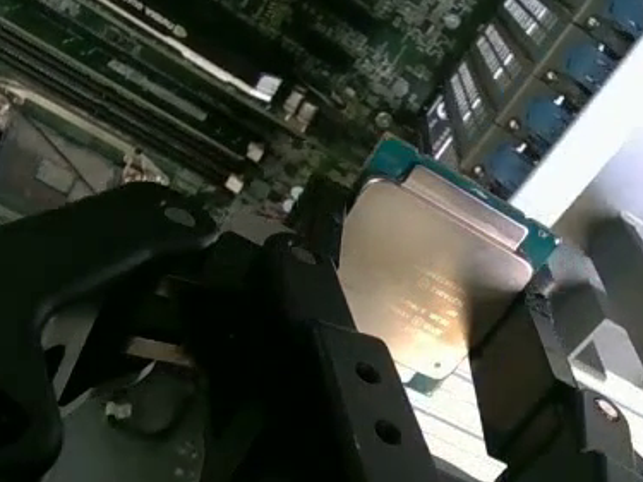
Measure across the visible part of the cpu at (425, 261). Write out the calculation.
True span ~ 4.2 cm
Edge pixels: (354, 198), (495, 323)
Apparent span = sqrt((495 - 354)**2 + (323 - 198)**2) = 188 px
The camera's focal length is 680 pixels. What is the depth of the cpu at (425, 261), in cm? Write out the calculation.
Depth = focal length * true span / apparent span = 680 * 4.2 / 188 = 15.2 cm
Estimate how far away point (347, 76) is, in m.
0.33
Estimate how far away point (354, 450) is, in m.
0.07
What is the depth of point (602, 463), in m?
0.10
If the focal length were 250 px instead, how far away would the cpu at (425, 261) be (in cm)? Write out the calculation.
Depth = focal length * true span / apparent span = 250 * 4.2 / 188 = 5.6 cm
